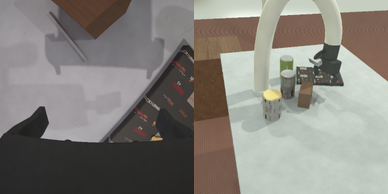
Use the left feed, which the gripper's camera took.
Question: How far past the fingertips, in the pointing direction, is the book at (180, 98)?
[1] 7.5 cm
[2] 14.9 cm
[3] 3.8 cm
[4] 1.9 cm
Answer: [3]

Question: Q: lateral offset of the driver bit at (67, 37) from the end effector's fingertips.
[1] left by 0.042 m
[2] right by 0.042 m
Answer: [1]

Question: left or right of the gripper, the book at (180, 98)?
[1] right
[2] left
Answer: [1]

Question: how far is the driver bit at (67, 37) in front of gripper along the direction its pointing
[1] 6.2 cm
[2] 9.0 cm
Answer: [1]

